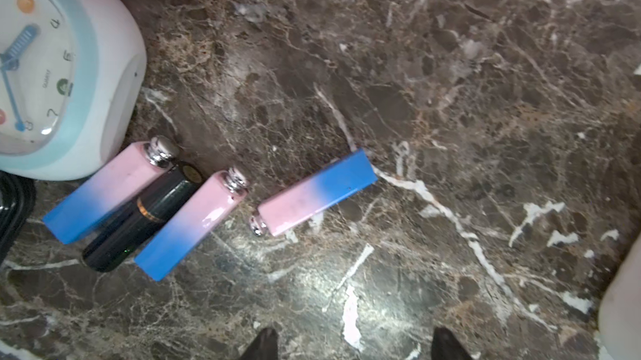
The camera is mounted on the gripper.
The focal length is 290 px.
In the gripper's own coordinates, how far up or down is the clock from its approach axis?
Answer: Up by 75 mm.
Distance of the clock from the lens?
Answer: About 134 mm.
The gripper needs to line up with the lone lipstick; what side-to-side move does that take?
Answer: Left by 21 mm.
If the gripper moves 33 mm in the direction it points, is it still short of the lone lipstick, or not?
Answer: Yep.
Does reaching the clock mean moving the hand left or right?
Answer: Left.
